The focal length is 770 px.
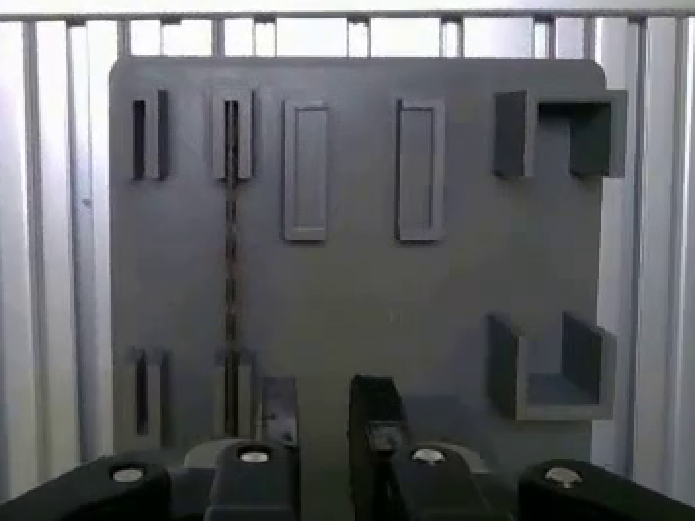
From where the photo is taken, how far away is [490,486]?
4.59 inches

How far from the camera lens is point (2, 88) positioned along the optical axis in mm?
307

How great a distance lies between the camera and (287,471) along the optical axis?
115 millimetres

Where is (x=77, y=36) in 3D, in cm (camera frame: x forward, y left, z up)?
(30.9, 11.4, 9.5)

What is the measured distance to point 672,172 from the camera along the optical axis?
345 mm

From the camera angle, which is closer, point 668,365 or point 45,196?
point 45,196

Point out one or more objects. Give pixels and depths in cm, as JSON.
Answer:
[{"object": "grey tray", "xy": [457, 305], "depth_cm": 33.7}]

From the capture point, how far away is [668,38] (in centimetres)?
33.6

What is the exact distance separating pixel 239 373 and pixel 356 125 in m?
0.111

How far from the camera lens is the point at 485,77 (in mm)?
322

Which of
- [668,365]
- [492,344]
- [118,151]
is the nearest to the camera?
[118,151]

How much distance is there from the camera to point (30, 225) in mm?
318

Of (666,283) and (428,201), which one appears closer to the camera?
(428,201)

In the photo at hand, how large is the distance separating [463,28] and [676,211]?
0.123 meters

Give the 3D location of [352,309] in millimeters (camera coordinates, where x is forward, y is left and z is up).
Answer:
(332, -1, -20)

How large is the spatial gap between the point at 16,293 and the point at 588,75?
0.260m

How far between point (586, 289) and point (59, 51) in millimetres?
245

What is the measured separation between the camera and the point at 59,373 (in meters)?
0.330
